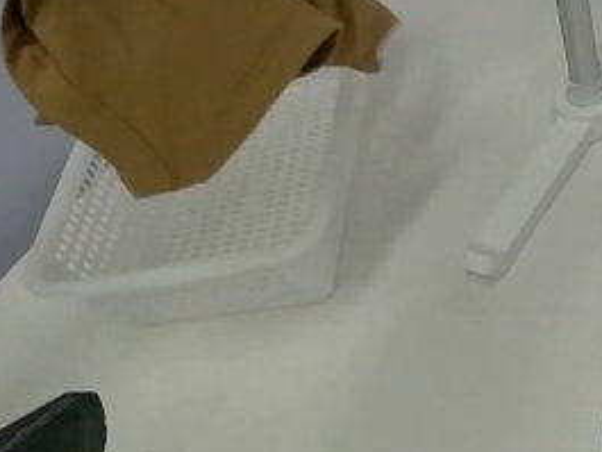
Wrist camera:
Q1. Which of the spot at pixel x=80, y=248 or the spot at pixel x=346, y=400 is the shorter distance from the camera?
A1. spot at pixel x=346, y=400

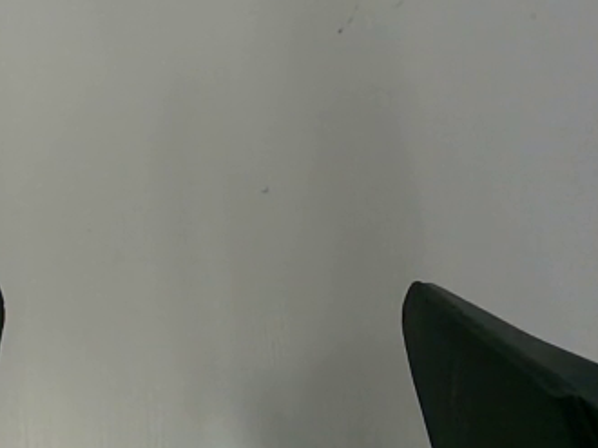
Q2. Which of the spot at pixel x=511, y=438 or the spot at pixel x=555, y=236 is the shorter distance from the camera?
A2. spot at pixel x=511, y=438

